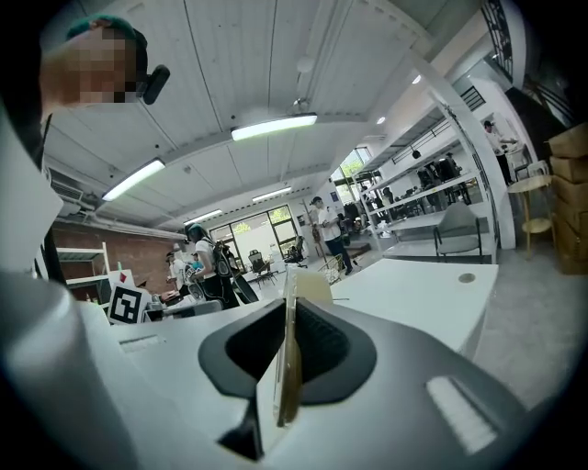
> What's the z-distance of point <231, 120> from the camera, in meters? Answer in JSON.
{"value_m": 1.597}
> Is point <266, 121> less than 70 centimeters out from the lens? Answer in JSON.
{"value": false}
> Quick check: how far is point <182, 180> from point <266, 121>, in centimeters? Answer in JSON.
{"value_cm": 214.7}
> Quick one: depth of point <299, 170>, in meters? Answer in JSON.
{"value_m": 3.889}
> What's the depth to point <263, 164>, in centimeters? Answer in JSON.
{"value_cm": 305.2}
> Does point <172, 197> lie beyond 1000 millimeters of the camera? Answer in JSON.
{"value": true}
